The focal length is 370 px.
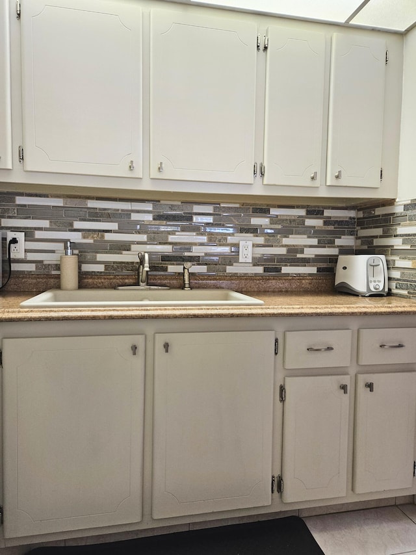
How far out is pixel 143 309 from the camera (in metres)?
1.45

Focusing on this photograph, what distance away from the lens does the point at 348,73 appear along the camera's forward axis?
1.83 meters

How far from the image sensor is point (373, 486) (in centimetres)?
162

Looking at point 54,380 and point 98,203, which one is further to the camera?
point 98,203

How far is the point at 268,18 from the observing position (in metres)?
1.76

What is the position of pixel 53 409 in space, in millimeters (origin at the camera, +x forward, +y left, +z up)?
(1345, 556, -474)

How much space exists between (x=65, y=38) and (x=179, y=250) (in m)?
1.07

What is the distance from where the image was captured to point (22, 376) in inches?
52.0

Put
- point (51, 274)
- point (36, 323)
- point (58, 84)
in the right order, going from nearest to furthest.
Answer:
point (36, 323) < point (58, 84) < point (51, 274)

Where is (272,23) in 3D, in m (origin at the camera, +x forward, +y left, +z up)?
(1.77, -0.31, 1.20)

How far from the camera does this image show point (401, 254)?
76.0 inches

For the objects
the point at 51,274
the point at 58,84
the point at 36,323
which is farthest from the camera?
the point at 51,274

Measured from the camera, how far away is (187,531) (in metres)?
1.54

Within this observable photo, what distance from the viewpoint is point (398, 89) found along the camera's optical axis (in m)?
1.91

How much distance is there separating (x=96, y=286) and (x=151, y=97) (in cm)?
95

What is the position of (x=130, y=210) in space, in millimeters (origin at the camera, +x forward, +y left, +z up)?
(1966, 405, 351)

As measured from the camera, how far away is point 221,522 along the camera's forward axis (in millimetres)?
1591

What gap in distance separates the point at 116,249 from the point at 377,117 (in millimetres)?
1493

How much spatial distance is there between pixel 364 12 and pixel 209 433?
2.00 m

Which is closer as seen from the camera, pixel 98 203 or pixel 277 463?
pixel 277 463

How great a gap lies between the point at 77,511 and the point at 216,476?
20.9 inches

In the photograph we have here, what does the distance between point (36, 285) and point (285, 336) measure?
1.26 metres
